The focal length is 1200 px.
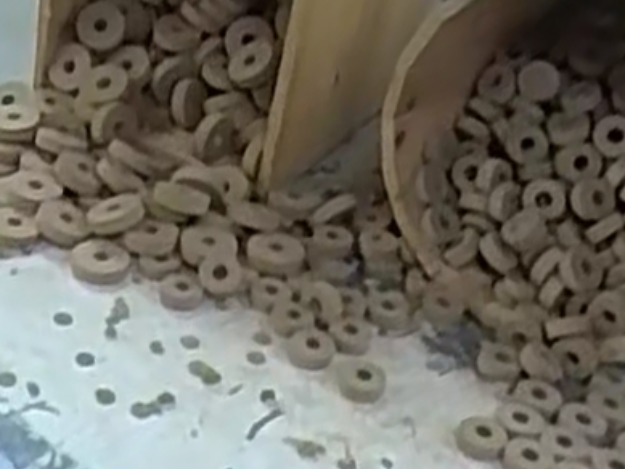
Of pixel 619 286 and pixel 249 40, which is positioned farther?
pixel 249 40

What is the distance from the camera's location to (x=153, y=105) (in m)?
0.814

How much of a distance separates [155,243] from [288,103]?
12.0 centimetres

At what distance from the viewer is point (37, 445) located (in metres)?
0.574

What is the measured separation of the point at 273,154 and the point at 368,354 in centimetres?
15.5

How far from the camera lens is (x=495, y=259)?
730 mm

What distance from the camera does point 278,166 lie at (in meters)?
0.777

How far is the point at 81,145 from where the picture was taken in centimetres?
77.9

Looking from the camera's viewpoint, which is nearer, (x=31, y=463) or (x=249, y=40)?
(x=31, y=463)

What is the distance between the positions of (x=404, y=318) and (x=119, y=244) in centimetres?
17.4

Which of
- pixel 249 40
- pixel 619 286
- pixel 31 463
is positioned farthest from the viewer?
pixel 249 40

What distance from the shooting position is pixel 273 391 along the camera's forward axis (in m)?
0.641

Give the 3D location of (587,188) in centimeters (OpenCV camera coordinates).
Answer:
(16.0, -2.7, 72.7)

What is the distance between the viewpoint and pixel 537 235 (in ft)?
2.389

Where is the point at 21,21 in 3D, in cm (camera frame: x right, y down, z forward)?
(-25.4, -18.7, 102.7)

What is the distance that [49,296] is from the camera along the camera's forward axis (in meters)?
0.677

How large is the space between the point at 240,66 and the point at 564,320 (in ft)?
0.899

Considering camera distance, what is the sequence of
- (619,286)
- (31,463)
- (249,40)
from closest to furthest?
(31,463) → (619,286) → (249,40)

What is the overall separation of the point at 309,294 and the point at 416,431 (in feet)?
0.350

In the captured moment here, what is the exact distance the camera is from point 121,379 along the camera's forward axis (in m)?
0.632

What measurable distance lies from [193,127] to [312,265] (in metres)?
0.148

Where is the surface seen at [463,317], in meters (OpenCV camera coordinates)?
(0.088, 0.049, 0.724)
